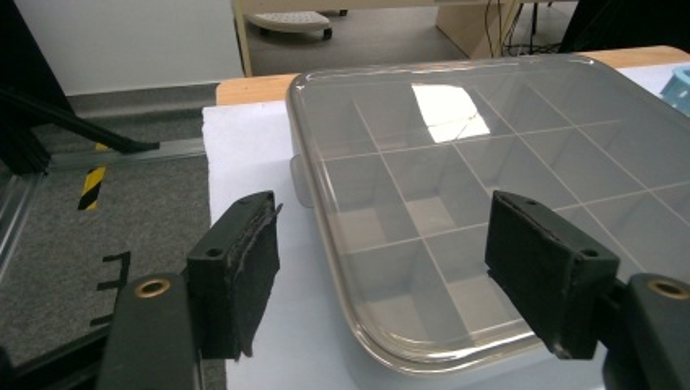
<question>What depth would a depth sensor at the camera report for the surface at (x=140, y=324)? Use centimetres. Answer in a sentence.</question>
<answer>Along the camera's viewing axis, the surface at (x=140, y=324) is 5.6 cm out.</answer>
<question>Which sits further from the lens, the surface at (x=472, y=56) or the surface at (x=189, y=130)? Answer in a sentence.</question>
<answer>When the surface at (x=189, y=130) and the surface at (x=472, y=56) are compared by camera distance, the farther is the surface at (x=472, y=56).</answer>
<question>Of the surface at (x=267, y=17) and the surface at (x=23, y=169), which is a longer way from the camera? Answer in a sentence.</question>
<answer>Looking at the surface at (x=267, y=17) and the surface at (x=23, y=169), the one further back is the surface at (x=267, y=17).</answer>
